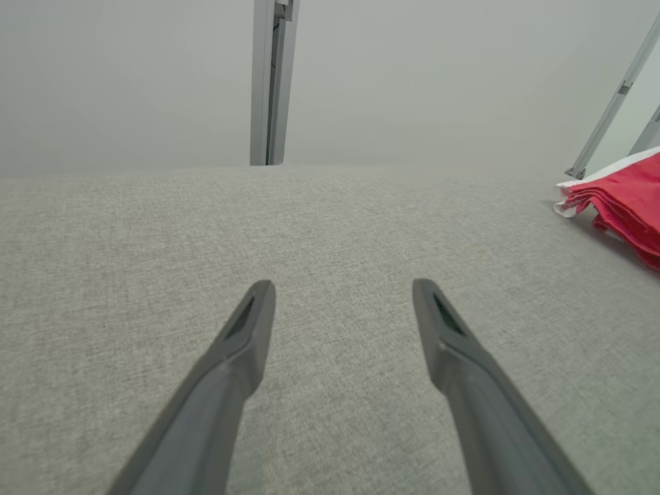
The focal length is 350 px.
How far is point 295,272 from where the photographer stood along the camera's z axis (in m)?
0.190

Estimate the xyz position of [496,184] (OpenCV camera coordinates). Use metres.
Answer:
(0.192, -0.072, 0.390)

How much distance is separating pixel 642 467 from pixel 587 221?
0.896ft

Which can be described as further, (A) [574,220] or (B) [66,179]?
(A) [574,220]

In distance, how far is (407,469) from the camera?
0.372 feet

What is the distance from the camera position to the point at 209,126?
56.1cm

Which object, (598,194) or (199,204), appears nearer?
(199,204)

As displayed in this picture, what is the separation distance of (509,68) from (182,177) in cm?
77.5

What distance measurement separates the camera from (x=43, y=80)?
44.2 centimetres

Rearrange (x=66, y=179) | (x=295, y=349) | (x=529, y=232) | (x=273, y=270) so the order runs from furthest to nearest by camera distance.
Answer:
1. (x=529, y=232)
2. (x=66, y=179)
3. (x=273, y=270)
4. (x=295, y=349)

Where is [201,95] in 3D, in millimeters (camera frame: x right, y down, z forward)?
(-188, -223, 531)

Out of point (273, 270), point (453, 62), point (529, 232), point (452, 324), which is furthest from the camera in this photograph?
point (453, 62)

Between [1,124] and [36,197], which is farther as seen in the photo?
[1,124]

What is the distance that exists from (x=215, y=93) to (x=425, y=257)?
1.505 ft

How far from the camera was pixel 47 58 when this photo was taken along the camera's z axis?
0.433m

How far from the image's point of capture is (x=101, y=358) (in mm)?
132

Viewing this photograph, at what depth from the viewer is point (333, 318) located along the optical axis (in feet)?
0.542

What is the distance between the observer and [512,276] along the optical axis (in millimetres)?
220

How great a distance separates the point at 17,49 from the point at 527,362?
601mm

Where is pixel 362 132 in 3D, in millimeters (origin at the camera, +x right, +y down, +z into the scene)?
(65, -225, 694)

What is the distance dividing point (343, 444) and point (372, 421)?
0.049ft

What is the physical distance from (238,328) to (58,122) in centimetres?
54.1

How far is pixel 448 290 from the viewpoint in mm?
197
